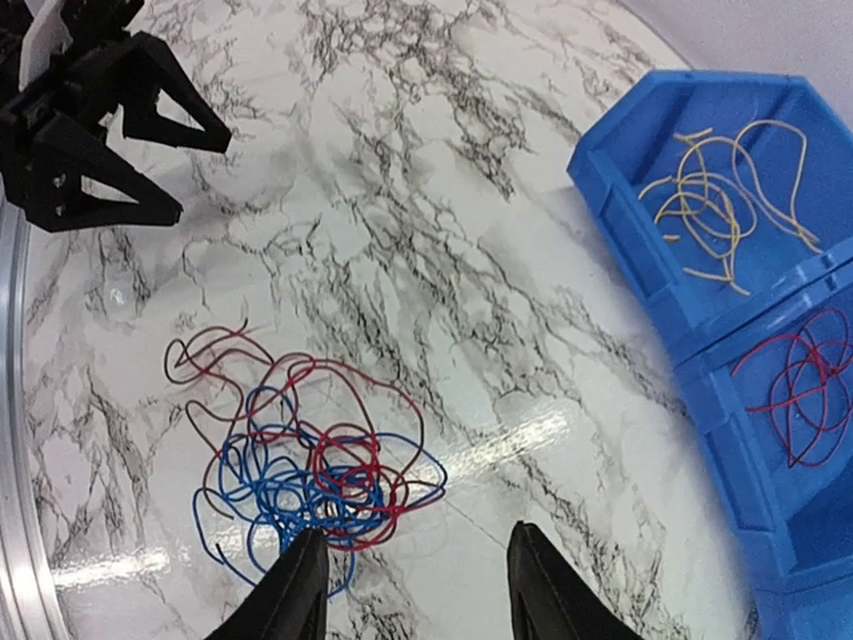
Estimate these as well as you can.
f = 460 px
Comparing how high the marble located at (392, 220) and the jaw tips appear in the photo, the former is higher.
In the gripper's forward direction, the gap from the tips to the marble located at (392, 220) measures 24.3 cm.
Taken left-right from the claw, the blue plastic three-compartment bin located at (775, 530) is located 19.4 cm to the right.
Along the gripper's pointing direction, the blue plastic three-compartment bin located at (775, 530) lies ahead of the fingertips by 4.7 cm.
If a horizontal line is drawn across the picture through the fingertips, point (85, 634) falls below it.
